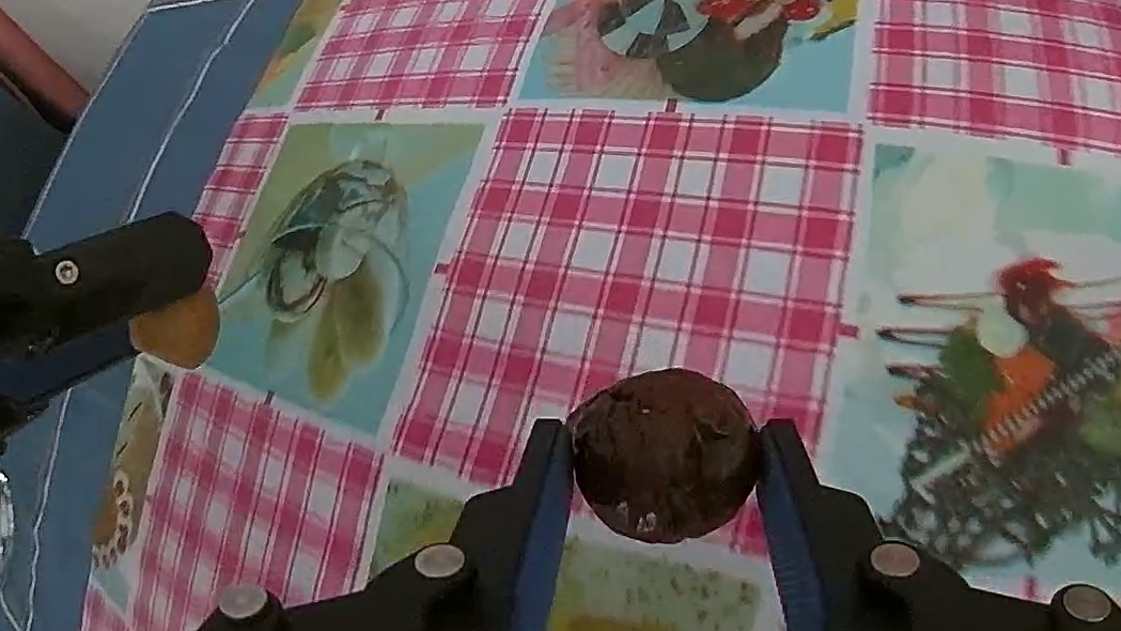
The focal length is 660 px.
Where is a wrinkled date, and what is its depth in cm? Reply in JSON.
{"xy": [663, 449], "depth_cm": 10.8}
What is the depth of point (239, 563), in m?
0.18
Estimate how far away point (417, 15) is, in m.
0.26
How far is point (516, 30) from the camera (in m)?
0.24
